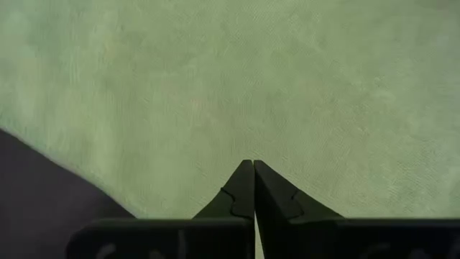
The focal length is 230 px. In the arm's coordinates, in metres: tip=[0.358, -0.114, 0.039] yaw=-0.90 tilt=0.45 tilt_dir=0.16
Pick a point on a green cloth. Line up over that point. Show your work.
Green cloth: at (159, 89)
Spot straight below the gripper: (232, 164)
Error right in the image ≈ -0.046 m
Error up in the image ≈ 0.047 m
Image right, in the arm's axes = (cos(yaw), sin(yaw)) = (cos(-0.90), sin(-0.90)) = (0.622, -0.783)
Image up, in the arm's axes = (-sin(yaw), cos(yaw)) = (0.783, 0.622)
Move = error right · image right + error up · image up = -0.046 · (0.622, -0.783) + 0.047 · (0.783, 0.622) = (0.008, 0.065) m
Target = tip + move = (0.358, -0.114) + (0.008, 0.065) = (0.366, -0.049) m
Distance to move = √(0.008² + 0.065²) = 0.065 m
Already lined up (within 0.02 m)? 0.065 ≥ 0.02, so no
